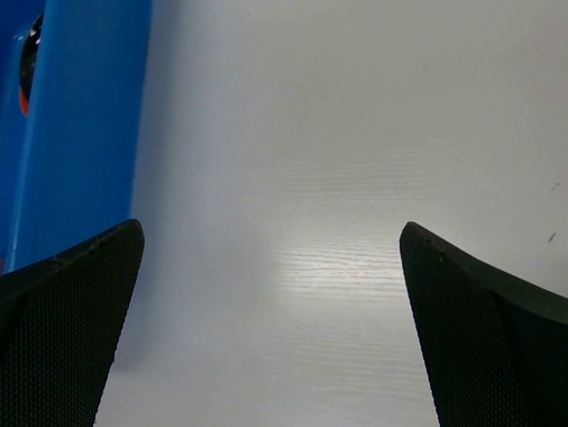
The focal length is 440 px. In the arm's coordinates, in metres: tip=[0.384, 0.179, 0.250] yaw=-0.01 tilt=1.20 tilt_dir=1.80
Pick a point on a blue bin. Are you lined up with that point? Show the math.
Blue bin: at (51, 187)
Where the gripper would land, going straight down: (434, 268)
Gap right in the picture ≈ -0.304 m
Gap up in the picture ≈ 0.071 m
Picture right, in the arm's axes = (cos(yaw), sin(yaw)) = (cos(-0.01), sin(-0.01)) = (1.000, -0.010)
Picture up, in the arm's axes = (-sin(yaw), cos(yaw)) = (0.010, 1.000)
Move = gap right × picture right + gap up × picture up = -0.304 × (1.000, -0.010) + 0.071 × (0.010, 1.000) = (-0.303, 0.074) m
New position = tip + move = (0.384, 0.179) + (-0.303, 0.074) = (0.081, 0.253) m
Distance to move = √((-0.303)² + 0.074²) = 0.312 m
Lined up (within 0.02 m)? 0.312 ≥ 0.02, so no
